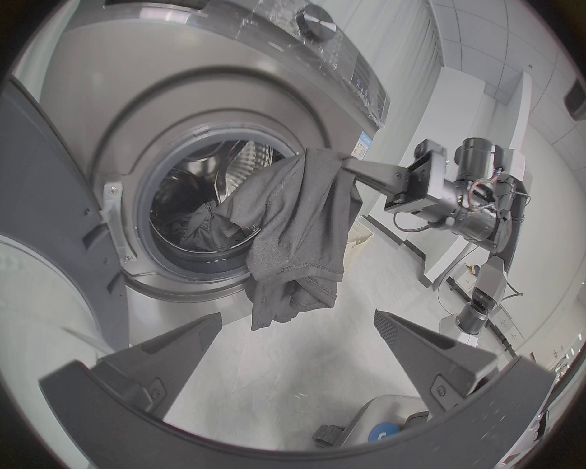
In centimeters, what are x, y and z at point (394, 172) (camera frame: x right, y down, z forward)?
(10.8, -6.5, 14.7)

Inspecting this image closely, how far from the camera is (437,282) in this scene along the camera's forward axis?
54.78 inches

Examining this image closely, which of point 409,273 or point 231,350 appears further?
point 409,273

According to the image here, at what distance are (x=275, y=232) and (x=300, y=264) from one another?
0.162 feet

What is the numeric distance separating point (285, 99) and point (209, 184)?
389 mm

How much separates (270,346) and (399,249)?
2.20 m

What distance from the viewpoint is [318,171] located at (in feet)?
0.49

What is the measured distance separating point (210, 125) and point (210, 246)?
11.84 inches

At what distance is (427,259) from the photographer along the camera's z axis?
5.707ft

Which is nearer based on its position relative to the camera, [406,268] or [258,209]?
[258,209]

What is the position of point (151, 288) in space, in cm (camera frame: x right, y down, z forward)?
(-27.3, 10.4, 24.2)

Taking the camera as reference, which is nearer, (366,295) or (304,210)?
(304,210)

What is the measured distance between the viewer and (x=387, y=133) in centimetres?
132.5

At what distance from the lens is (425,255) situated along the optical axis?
2.02 m

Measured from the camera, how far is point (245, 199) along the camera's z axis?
0.505 ft

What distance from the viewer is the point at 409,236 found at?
214.1 cm

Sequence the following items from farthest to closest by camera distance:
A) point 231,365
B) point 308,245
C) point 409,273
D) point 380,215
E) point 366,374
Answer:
point 380,215, point 409,273, point 366,374, point 231,365, point 308,245

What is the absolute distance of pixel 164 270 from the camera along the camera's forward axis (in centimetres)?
24.0

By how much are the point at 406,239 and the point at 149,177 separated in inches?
113.01

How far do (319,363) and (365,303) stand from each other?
20.80 inches

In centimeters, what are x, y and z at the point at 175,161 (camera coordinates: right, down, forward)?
(-14.2, -8.7, 15.9)

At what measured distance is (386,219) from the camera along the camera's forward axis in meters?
2.28

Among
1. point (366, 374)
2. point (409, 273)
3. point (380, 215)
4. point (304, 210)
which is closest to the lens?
point (304, 210)
